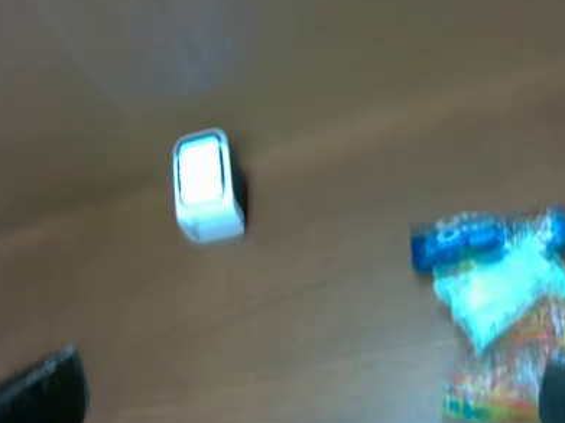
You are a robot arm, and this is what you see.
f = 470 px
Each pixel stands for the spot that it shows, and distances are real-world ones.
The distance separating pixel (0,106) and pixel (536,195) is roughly 0.74 m.
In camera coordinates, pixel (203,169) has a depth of 0.68 m.
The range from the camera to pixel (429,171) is 0.63 m.
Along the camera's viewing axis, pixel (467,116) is 0.65 m out.
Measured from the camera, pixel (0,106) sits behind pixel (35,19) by 0.10 m.
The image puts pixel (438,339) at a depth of 0.51 m.
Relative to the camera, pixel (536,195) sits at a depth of 0.55 m.
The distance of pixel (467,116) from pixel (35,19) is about 0.58 m.
